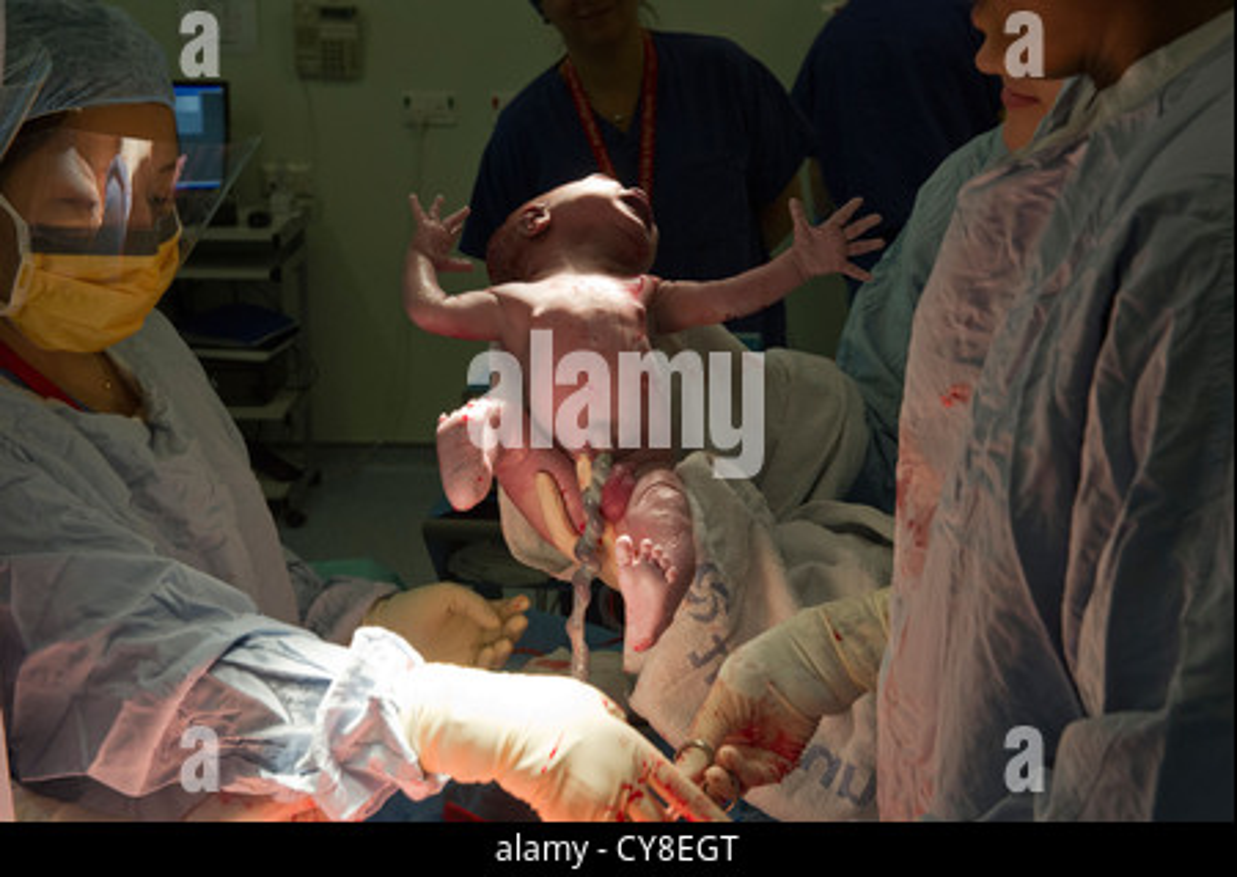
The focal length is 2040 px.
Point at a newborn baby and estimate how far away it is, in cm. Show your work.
Position in the image: (608, 320)
Edge pixels: (603, 177), (630, 644)
Apparent span = sqrt((630 - 603)^2 + (644 - 177)^2) = 468 px
Actual span: about 32.8 cm
Depth = focal length * actual span / apparent span = 2040 * 32.8 / 468 = 143.0 cm
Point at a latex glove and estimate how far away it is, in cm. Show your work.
Position in the image: (545, 746)
Edge pixels: (419, 699), (724, 815)
Apparent span = sqrt((724 - 419)^2 + (815 - 699)^2) = 326 px
Actual span: about 21.8 cm
Depth = focal length * actual span / apparent span = 2040 * 21.8 / 326 = 136.4 cm
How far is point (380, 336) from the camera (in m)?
1.509
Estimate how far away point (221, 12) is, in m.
1.503
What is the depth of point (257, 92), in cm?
149.7
